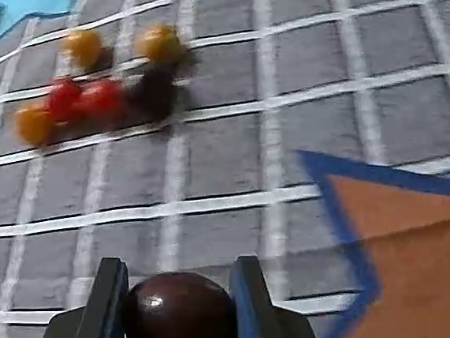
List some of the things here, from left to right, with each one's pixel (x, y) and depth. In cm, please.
1. orange fruit: [33, 122], 23.4 cm
2. red cherry tomato: [64, 95], 23.0 cm
3. red cherry tomato: [102, 99], 22.1 cm

